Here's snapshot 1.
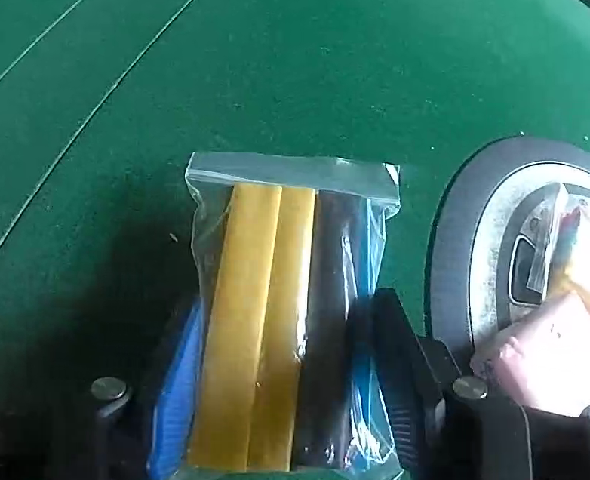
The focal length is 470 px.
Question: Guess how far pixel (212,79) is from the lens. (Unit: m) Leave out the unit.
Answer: 0.187

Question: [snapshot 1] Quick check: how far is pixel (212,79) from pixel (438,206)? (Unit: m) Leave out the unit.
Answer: 0.110

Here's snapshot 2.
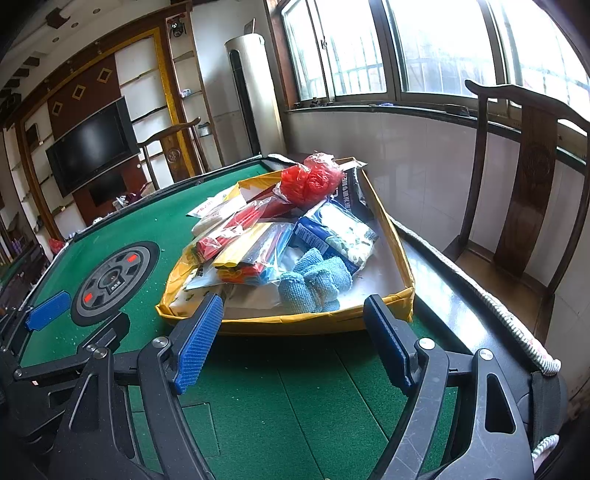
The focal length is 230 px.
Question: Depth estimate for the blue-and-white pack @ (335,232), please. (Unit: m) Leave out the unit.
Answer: 0.219

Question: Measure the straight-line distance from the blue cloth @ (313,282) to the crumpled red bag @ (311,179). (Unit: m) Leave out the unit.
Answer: 0.122

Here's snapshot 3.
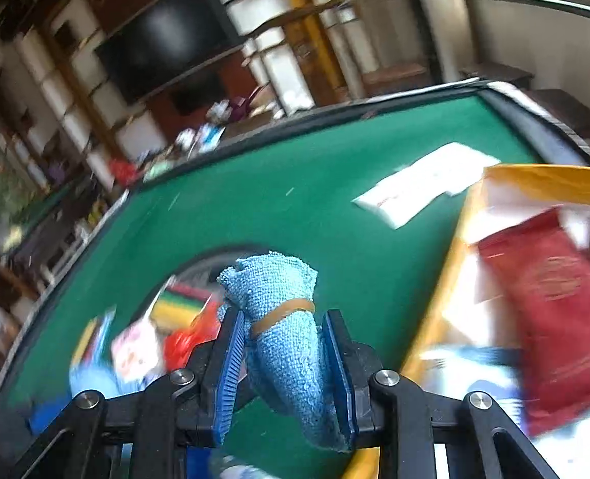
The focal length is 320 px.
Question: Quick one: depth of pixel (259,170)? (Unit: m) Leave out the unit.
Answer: 0.517

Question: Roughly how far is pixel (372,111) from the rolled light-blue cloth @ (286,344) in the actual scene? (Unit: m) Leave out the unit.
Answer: 0.504

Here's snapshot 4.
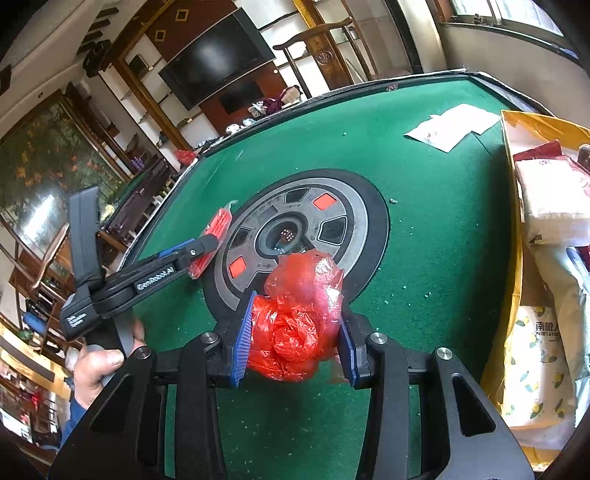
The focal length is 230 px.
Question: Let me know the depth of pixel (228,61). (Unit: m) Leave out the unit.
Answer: 1.693

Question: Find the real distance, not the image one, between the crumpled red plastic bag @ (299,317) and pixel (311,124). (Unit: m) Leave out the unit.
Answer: 0.429

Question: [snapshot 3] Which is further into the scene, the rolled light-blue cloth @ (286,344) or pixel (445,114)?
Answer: pixel (445,114)

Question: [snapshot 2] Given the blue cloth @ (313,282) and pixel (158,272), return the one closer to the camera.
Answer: blue cloth @ (313,282)

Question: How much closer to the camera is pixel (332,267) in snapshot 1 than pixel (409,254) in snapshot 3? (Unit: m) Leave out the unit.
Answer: 0.143

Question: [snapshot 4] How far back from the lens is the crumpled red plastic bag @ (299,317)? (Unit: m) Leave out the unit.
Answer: 0.098

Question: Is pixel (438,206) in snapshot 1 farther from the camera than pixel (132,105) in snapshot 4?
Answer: no

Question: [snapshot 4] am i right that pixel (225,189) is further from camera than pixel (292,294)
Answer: yes

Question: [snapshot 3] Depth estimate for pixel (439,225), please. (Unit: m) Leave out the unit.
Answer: 0.272

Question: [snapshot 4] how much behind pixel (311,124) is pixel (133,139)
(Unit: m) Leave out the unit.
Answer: 2.165

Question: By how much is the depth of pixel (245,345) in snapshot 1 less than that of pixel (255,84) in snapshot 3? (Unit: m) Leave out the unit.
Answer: 2.113

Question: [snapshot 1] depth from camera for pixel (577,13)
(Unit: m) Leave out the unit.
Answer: 0.366

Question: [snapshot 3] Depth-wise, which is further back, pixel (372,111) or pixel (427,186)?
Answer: pixel (372,111)

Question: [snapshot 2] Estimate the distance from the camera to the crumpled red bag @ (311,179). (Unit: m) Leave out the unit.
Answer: 0.245

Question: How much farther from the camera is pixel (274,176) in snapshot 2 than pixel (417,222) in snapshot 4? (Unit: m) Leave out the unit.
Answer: 0.256

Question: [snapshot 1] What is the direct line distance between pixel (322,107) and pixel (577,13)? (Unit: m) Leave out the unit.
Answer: 0.362

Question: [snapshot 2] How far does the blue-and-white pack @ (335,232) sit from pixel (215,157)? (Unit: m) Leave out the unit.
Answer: 2.374

